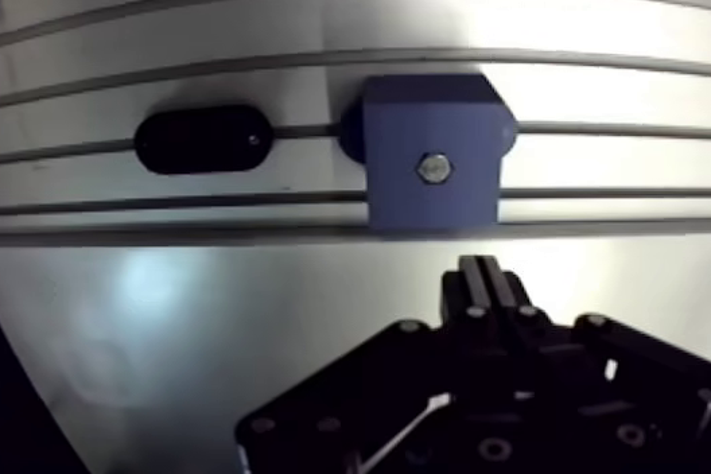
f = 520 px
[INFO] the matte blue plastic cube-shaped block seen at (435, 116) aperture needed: 77 mm
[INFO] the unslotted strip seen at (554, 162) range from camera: 350 mm
